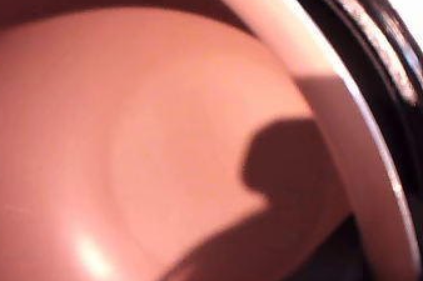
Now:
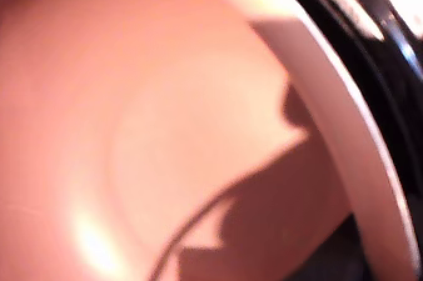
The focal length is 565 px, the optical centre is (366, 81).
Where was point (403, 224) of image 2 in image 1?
moved
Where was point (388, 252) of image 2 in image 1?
moved
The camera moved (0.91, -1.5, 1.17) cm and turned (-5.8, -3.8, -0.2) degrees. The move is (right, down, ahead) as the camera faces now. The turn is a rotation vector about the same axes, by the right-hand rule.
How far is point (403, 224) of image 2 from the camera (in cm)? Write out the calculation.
Match in image 1: it moved, so can't triangulate
Depth by eye ~ 9.7 cm
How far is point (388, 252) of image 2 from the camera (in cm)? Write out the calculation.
Match in image 1: it moved, so can't triangulate
Depth by eye ~ 9.8 cm
